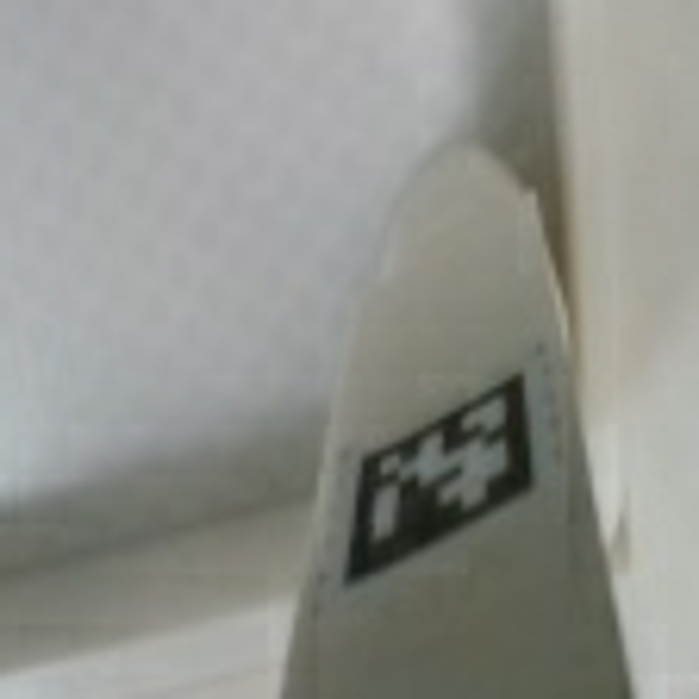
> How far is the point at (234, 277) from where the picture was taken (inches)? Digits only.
7.7
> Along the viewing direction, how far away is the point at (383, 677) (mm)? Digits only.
87
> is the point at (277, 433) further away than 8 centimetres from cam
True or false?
true
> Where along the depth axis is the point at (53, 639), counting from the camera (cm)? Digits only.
19.0
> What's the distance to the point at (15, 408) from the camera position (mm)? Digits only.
202
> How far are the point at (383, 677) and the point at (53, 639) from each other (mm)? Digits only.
119
